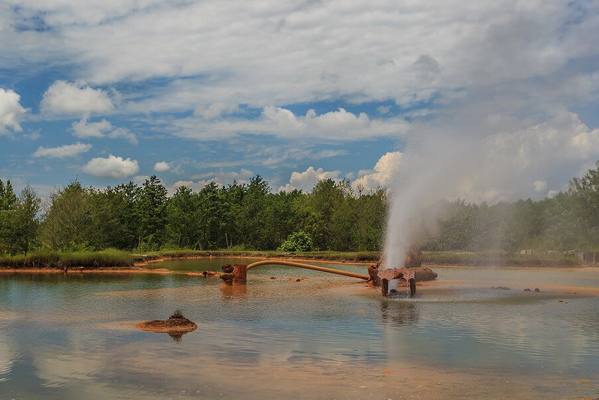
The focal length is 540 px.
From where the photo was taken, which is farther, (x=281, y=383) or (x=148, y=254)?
(x=148, y=254)

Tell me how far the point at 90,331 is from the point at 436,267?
128 feet

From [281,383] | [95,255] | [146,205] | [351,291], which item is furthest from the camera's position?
[146,205]

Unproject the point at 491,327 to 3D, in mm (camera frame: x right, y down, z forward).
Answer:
(5799, 3860, 16773)

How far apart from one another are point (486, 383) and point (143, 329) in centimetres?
984

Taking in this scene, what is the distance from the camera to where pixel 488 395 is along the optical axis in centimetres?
968

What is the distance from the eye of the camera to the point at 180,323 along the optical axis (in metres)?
15.9

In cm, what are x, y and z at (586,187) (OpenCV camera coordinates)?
(3447, -150, 6738)

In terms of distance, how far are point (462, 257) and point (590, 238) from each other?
766 inches

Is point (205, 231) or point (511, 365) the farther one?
point (205, 231)

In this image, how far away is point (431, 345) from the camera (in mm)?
14060

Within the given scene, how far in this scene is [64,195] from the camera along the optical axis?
59152 mm

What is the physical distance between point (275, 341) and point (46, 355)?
572 centimetres

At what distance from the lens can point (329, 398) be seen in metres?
9.50

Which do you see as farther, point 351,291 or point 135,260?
point 135,260

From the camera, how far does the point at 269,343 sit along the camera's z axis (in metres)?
14.2

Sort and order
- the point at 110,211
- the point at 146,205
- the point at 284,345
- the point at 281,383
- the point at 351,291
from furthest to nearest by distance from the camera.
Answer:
the point at 146,205, the point at 110,211, the point at 351,291, the point at 284,345, the point at 281,383

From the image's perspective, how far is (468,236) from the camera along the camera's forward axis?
71142 mm

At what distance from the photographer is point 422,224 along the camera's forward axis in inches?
1255

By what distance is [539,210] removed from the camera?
7701cm

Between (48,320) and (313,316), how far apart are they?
29.3 feet

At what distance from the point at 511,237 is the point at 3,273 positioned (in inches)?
2226

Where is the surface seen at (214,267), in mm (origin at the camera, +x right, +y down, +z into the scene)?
(-7536, 5964, 47635)
